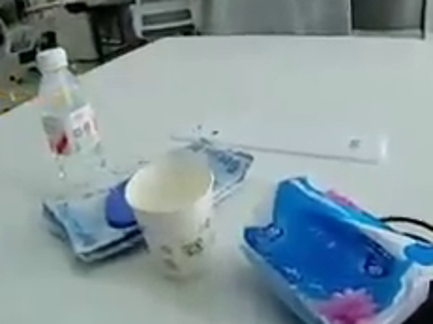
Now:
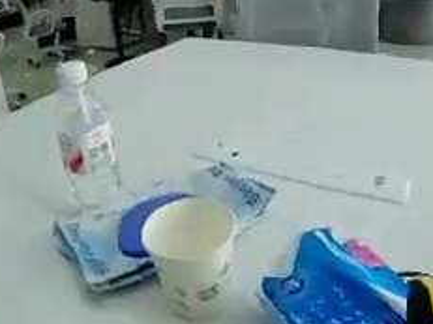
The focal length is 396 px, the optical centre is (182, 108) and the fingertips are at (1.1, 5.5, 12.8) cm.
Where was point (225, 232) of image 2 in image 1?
[203, 185]
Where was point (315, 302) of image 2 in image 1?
[296, 245]
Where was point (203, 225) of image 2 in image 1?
[181, 176]
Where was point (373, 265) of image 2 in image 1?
[352, 208]
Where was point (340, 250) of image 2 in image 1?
[316, 193]
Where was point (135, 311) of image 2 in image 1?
[124, 276]
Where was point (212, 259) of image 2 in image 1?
[192, 210]
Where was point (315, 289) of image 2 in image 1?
[295, 232]
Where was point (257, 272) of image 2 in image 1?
[239, 224]
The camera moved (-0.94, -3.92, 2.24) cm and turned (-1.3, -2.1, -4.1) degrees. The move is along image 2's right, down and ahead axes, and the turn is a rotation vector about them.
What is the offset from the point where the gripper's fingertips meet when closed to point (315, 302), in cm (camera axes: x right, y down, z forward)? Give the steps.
Same point in image 1: (296, 245)
Lens distortion: too large to triangulate
Depth ≈ 25.0 cm
Right of the camera ≈ 9.6 cm
Down from the camera ≈ 14.1 cm
Offset = (right, down, depth) − fingertips = (9.6, 14.1, 25.0) − (1.1, 5.5, 12.8) = (8.5, 8.6, 12.2) cm
Between the fingers? no
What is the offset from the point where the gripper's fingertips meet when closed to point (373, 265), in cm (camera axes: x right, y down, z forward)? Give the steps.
Same point in image 1: (352, 208)
Lens distortion: too large to triangulate
Depth ≈ 28.8 cm
Right of the camera ≈ 16.2 cm
Down from the camera ≈ 13.3 cm
Offset = (right, down, depth) − fingertips = (16.2, 13.3, 28.8) − (1.1, 5.5, 12.8) = (15.1, 7.8, 16.0) cm
Between the fingers? no
